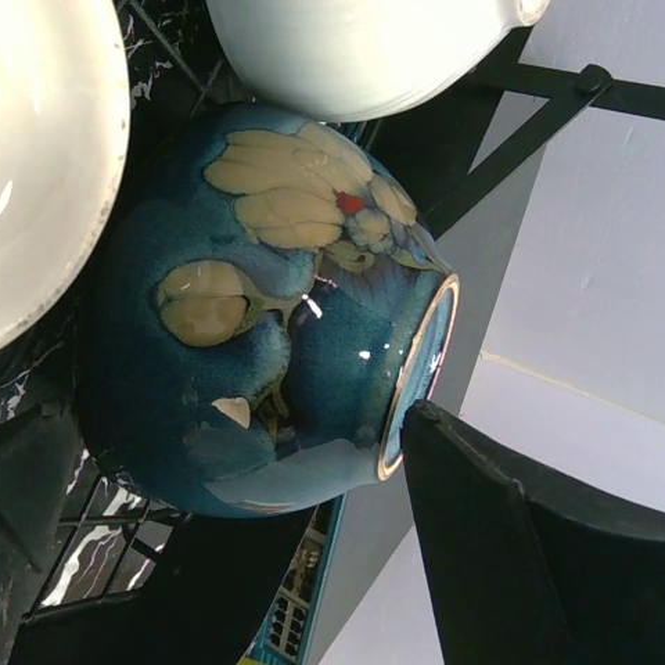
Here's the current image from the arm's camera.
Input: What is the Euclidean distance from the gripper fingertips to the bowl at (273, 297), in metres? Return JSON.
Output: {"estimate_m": 0.038}
